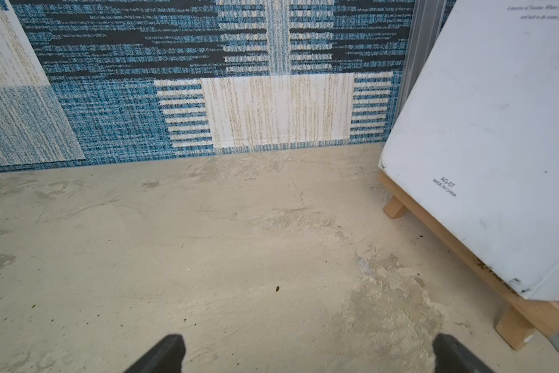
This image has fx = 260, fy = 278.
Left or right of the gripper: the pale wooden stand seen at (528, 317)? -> I'd say right.
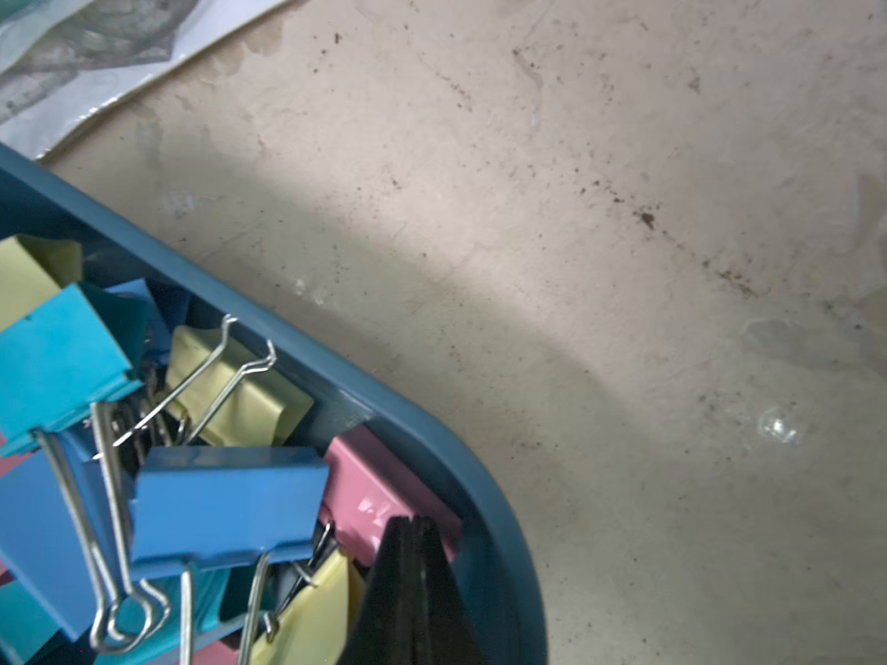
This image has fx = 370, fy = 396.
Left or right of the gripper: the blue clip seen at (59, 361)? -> I'd say left.
